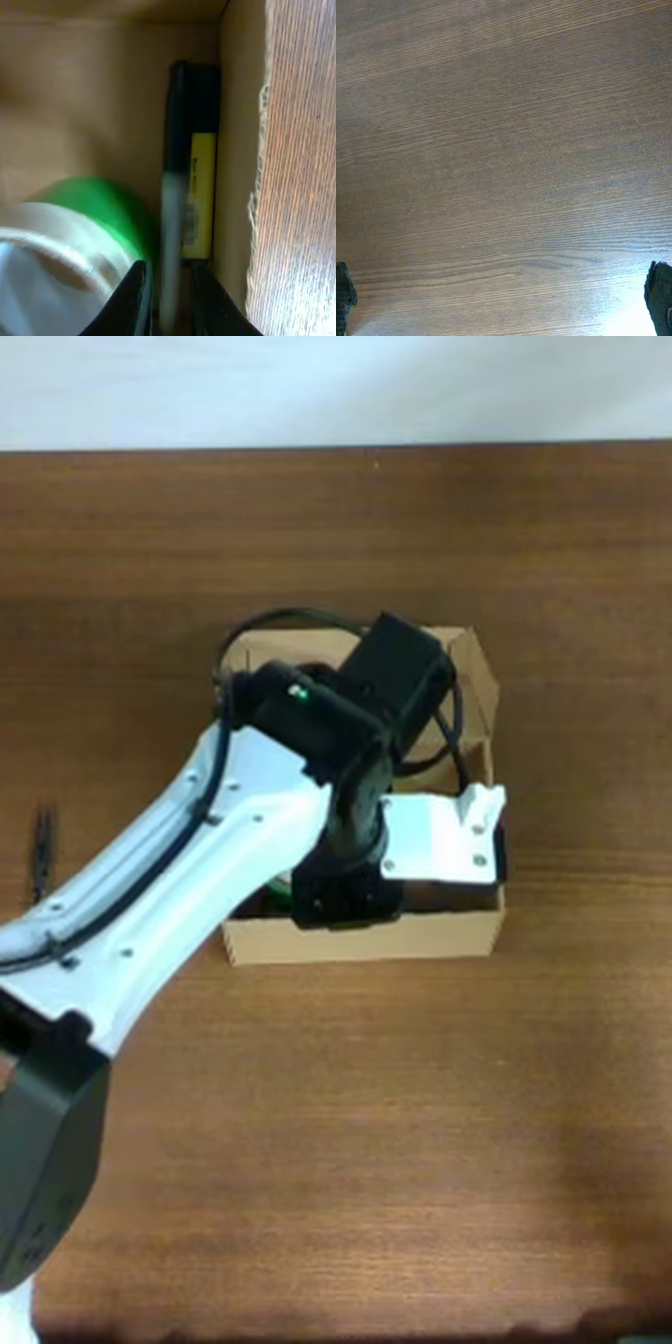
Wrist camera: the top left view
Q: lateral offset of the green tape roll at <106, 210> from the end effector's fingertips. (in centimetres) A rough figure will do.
For the green tape roll at <106, 210>: 3 centimetres to the left.

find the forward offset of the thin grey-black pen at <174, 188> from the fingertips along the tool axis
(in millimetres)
About 70 millimetres along the axis.

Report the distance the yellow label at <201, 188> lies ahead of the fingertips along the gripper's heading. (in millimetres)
About 69 millimetres along the axis.

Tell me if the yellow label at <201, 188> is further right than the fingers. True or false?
True

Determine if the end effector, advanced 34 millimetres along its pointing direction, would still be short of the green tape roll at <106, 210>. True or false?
True

